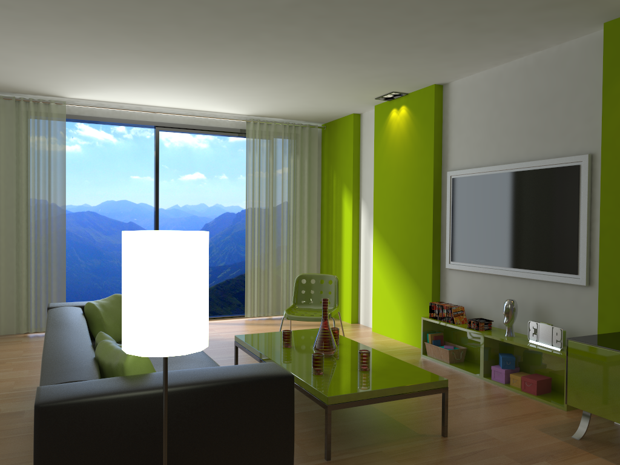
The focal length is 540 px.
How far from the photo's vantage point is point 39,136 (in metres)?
5.90

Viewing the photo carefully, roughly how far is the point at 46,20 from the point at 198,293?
2.89 m

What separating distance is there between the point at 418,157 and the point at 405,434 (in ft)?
9.95

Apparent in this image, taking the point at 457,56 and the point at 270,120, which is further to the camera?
the point at 270,120

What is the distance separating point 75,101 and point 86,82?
97 centimetres

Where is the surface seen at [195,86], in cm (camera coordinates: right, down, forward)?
(-116, -148, 542)

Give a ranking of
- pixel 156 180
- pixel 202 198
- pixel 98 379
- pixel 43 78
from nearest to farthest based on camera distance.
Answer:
pixel 98 379
pixel 43 78
pixel 156 180
pixel 202 198

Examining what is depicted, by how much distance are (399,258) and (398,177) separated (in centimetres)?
88

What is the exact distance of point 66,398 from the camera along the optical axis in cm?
196

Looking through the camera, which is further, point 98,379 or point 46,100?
point 46,100

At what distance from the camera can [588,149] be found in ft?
12.6

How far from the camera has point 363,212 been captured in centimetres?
667

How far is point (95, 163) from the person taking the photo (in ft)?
39.4

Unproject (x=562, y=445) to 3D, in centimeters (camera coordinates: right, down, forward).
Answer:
(146, 123, 311)

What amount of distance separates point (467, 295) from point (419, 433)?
1995 mm

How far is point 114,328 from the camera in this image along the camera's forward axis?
3.92 meters

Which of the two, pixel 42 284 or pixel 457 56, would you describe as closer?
pixel 457 56

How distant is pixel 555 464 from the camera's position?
2862mm

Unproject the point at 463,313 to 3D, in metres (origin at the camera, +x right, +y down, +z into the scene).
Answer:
(1.38, 0.73, 4.84)

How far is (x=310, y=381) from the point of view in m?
3.13

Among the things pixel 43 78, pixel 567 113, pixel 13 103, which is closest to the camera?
pixel 567 113

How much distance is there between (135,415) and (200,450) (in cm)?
30

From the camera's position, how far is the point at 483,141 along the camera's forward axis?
15.7 ft
